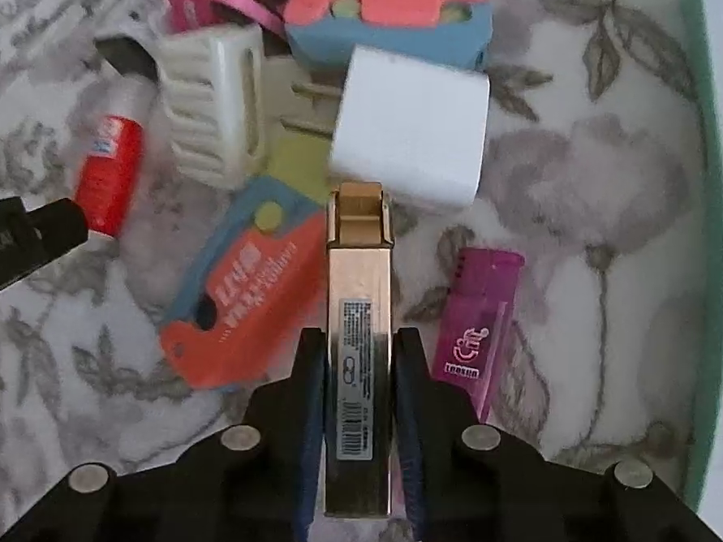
Q1. If rows were numbered upward starting from the bottom edge, which of the gold lighter at pixel (x=359, y=330) or the white charger plug would be in a higher-numbered row?
A1. the white charger plug

Q2. Hit the red tube from its left side, as seen in the image: would it move toward the picture's middle?
A2. yes

Q3. To keep a tool well away from the purple lighter at pixel (x=479, y=322), on which side of the red tube should it wait, left or right in the image?
A3. left

Q4. Switching sharp focus from the gold lighter at pixel (x=359, y=330) to the red tube, should the focus distance move farther or nearer?
A4. farther

Q5. Moving straight at a fixed speed, which of the gold lighter at pixel (x=359, y=330) or the red tube would take the camera fewer seconds to touch?
A5. the gold lighter

Q6. Is it accurate to tell a viewer of this photo that the gold lighter at pixel (x=359, y=330) sits on the left side of the purple lighter at pixel (x=479, y=322)?
A6. yes

